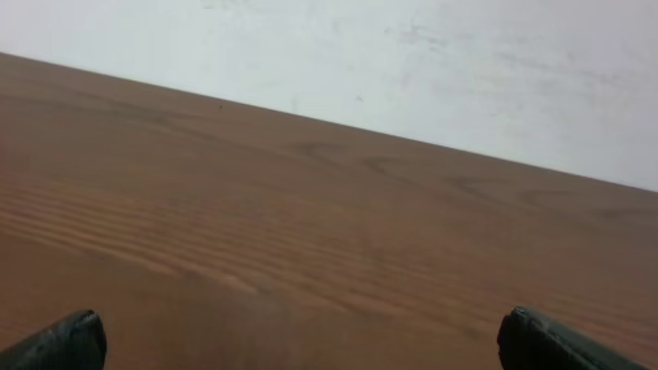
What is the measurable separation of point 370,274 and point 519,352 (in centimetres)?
28.1

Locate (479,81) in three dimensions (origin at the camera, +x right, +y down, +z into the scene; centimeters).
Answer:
(20.1, -13.9, 57.6)

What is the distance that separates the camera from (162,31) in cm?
56.5

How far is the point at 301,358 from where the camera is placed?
284mm

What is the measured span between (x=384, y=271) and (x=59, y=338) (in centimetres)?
31.9

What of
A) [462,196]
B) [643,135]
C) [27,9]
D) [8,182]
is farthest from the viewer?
[643,135]

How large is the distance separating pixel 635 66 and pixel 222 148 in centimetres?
53.2

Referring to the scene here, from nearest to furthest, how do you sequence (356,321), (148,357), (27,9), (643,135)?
1. (148,357)
2. (356,321)
3. (27,9)
4. (643,135)

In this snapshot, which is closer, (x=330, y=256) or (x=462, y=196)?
(x=330, y=256)

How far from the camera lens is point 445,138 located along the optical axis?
2.043ft

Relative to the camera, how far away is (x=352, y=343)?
30.3 centimetres

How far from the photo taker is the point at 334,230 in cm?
40.8

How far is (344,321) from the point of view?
1.046 ft

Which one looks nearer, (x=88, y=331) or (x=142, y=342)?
(x=88, y=331)

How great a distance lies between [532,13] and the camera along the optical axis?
1.735 ft

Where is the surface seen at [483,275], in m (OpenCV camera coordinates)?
(0.143, 0.084, 0.400)

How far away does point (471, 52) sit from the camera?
1.829ft

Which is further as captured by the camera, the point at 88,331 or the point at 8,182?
the point at 8,182

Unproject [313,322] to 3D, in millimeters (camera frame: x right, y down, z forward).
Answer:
(-12, 101, 311)

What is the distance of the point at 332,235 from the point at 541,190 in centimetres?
33.3

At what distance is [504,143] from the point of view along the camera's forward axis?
62.2 cm

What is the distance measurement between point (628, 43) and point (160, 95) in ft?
2.022

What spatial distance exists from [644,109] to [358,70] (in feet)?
1.265
